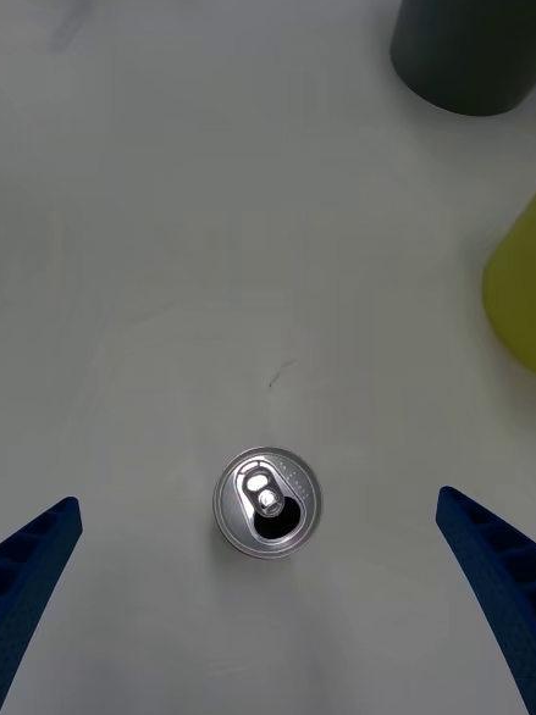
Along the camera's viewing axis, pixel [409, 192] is 44 centimetres out.
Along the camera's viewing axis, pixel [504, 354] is 39 centimetres out.
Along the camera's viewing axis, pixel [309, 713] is 28 centimetres out.
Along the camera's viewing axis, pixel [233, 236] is 39 centimetres out.
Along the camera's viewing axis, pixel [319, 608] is 30 centimetres out.
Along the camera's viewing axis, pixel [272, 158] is 43 centimetres out.
